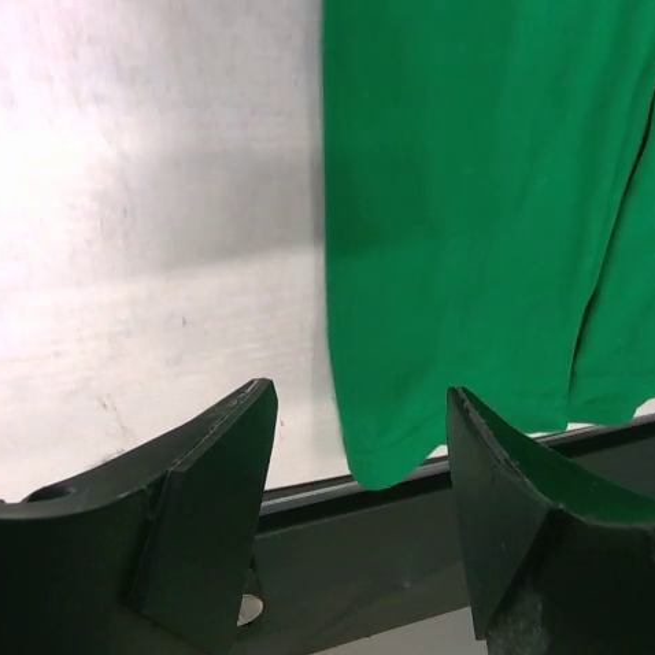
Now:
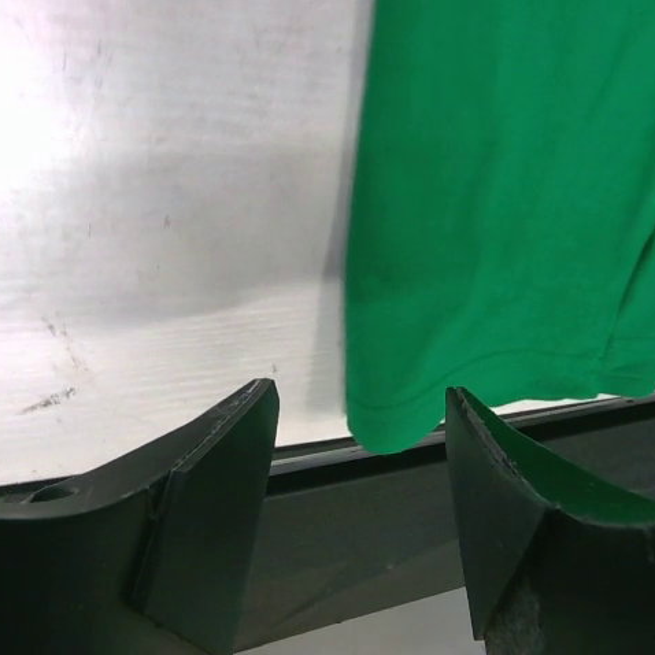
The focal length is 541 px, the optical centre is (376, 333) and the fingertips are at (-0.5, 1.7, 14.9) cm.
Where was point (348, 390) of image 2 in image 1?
[344, 436]
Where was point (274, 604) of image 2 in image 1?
[307, 620]
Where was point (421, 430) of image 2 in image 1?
[409, 466]
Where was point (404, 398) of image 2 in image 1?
[390, 441]
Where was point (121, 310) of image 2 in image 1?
[156, 388]
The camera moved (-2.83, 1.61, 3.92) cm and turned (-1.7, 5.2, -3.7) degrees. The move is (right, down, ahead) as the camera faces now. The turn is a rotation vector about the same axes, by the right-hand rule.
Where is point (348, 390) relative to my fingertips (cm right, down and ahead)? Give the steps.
In image 1: (344, 436)
Lens distortion: small
Without the rotation = (344, 436) rotated by (1.7, -5.2, 3.7) degrees = (289, 417)
Parallax in x = 289 - 348 = -59 px
Pixels from centre = 289 - 376 = -87 px
Depth = (focal length · move right - pixels from centre · move ahead) / parallax = (541 · (-2.83) - (-87) · 3.92) / (-59) = (-1531.03 - (-341.04)) / (-59) = -1189.99 / (-59) = 20.2 cm
Right of the camera = (x - centre x) · depth / focal length = (348 - 376) · 20.2 / 541 = -1.0 cm
Down from the camera = (y - centre y) · depth / focal length = (390 - 333) · 20.2 / 541 = 2.1 cm
Offset = (right, down, depth) - fingertips = (-1.0, 2.1, 20.2) - (-0.5, 1.7, 14.9) = (-0.5, 0.4, 5.3) cm
Would closing now pinch that exact spot? no
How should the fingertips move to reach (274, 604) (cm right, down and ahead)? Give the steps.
In image 1: (307, 620)
Lens distortion: small
Without the rotation = (307, 620) rotated by (1.7, -5.2, 3.7) degrees = (240, 598)
Parallax in x = 240 - 274 = -34 px
Pixels from centre = 240 - 376 = -136 px
Depth = (focal length · move right - pixels from centre · move ahead) / parallax = (541 · (-2.83) - (-136) · 3.92) / (-34) = (-1531.03 - (-533.12)) / (-34) = -997.91 / (-34) = 29.4 cm
Right of the camera = (x - centre x) · depth / focal length = (274 - 376) · 29.4 / 541 = -5.5 cm
Down from the camera = (y - centre y) · depth / focal length = (604 - 333) · 29.4 / 541 = 14.7 cm
Offset = (right, down, depth) - fingertips = (-5.5, 14.7, 29.4) - (-0.5, 1.7, 14.9) = (-5.0, 13.0, 14.5) cm
Would closing now pinch that exact spot? no
